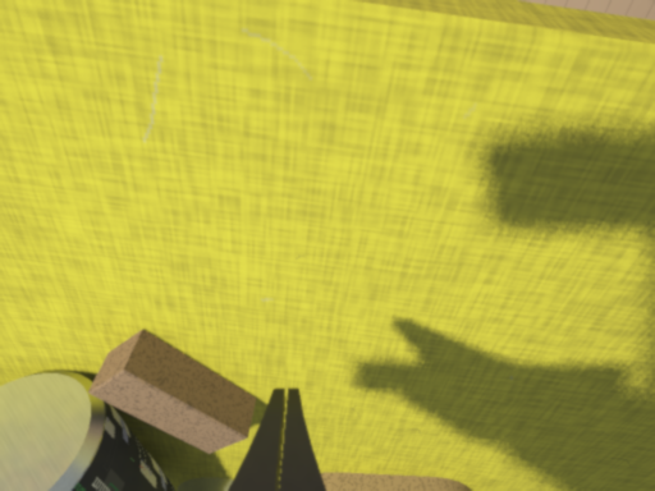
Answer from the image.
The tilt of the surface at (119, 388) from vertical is 90°.
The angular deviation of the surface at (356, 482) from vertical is 0°.
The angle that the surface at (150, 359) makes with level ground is 90°.
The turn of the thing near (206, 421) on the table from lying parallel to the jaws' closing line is 49°.
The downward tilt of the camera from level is 49°.
